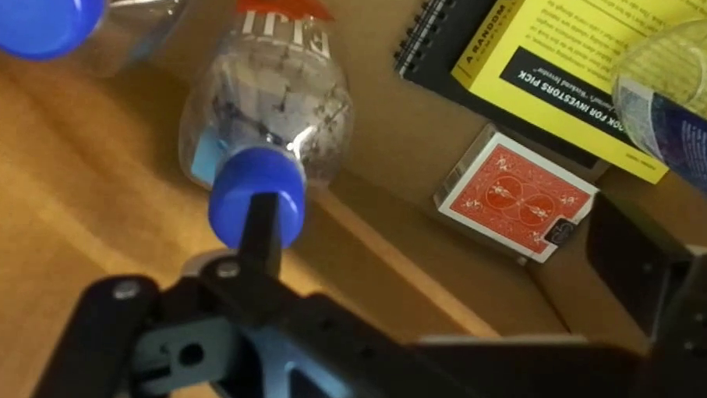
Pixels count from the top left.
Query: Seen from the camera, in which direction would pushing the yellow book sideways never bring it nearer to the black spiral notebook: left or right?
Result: right
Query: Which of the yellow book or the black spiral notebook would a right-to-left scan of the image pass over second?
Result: the black spiral notebook
